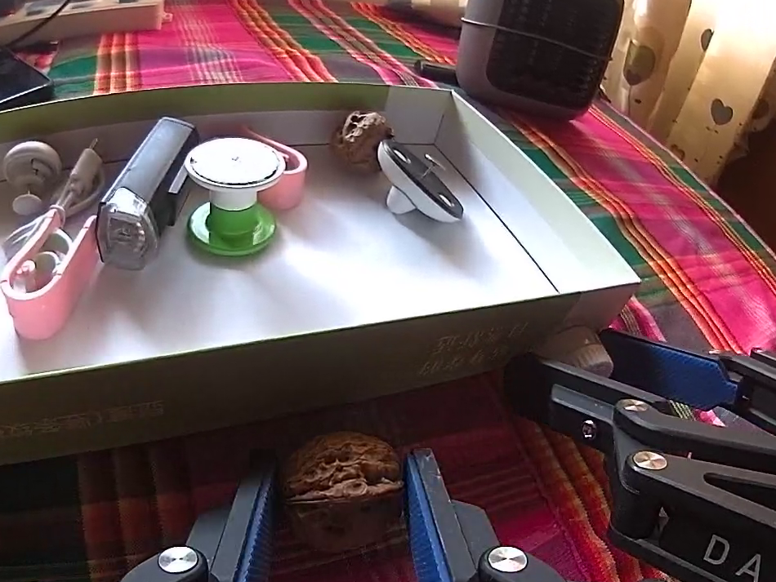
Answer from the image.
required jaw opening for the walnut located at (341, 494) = 2.7 cm
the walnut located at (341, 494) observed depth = 10.5 cm
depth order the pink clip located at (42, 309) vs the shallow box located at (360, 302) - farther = The shallow box
